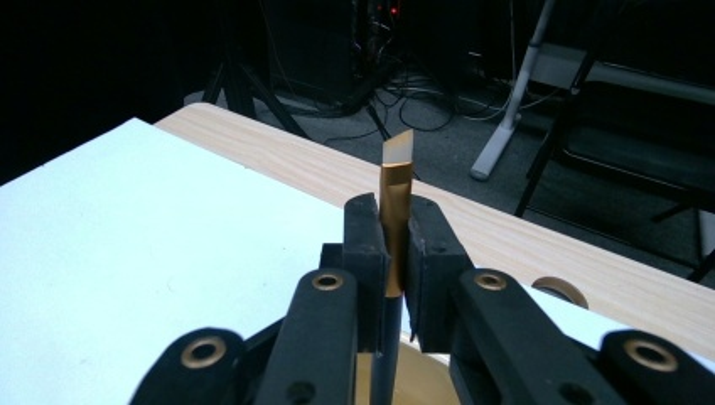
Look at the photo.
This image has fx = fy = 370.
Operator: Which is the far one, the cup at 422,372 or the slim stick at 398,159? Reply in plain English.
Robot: Depth comparison of the cup at 422,372 and the slim stick at 398,159: the farther is the cup.
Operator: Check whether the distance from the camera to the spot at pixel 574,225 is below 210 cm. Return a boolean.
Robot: true
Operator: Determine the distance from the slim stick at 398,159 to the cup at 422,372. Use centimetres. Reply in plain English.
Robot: Between the slim stick at 398,159 and the cup at 422,372, the distance is 12.3 cm.
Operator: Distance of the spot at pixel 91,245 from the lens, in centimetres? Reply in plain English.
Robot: The depth of the spot at pixel 91,245 is 33.9 cm.
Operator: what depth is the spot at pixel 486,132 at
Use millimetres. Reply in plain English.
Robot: The spot at pixel 486,132 sits 1632 mm from the camera.
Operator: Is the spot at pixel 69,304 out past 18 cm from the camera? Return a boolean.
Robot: true
